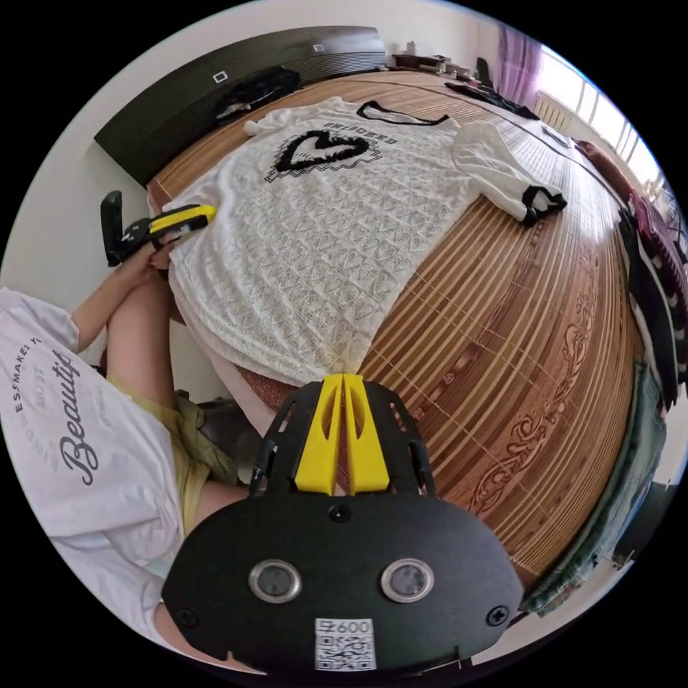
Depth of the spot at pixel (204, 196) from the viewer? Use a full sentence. The z-distance from the camera to the spot at pixel (204, 196) is 20.4 cm.
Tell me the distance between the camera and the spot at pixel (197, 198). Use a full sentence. Relative to the camera, the spot at pixel (197, 198) sits at a depth of 20.8 cm.
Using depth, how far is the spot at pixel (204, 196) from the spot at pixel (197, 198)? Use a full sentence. The real-world distance between the spot at pixel (204, 196) and the spot at pixel (197, 198) is approximately 1.9 cm.
